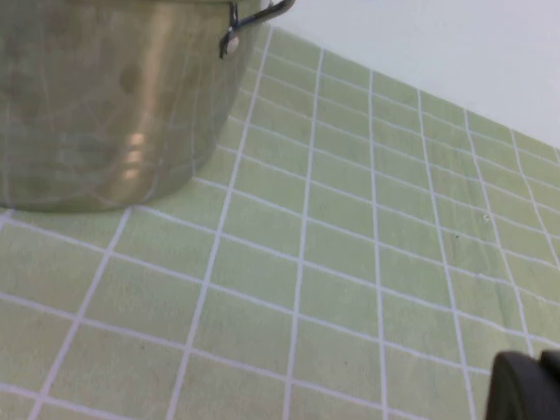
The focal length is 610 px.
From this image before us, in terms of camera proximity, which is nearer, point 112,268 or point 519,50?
point 112,268

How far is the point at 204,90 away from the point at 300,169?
11.8 cm

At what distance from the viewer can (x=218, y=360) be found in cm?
27.4

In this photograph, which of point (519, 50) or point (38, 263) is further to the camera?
point (519, 50)

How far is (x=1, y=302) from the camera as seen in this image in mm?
254

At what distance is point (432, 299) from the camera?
1.177ft

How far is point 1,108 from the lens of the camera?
0.250m

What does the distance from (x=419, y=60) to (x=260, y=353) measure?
1.136ft

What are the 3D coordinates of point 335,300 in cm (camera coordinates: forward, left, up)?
(32.8, -3.0, -4.9)

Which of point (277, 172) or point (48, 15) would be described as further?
point (277, 172)

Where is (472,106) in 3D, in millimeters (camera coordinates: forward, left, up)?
(559, -175, 95)

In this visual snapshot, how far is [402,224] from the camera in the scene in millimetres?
400

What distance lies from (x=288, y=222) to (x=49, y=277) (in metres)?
0.139

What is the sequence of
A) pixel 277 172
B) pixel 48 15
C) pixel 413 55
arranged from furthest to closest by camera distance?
pixel 413 55
pixel 277 172
pixel 48 15

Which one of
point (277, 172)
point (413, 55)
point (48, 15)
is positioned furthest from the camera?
point (413, 55)

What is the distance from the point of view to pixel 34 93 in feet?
0.814

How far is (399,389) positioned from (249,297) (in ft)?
0.288

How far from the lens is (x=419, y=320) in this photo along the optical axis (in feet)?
1.125

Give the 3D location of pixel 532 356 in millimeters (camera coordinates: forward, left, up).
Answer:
(356, -149, -86)

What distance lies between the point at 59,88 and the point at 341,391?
182 mm

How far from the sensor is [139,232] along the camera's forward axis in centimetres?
30.9

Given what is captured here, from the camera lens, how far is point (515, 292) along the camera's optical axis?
0.394 meters
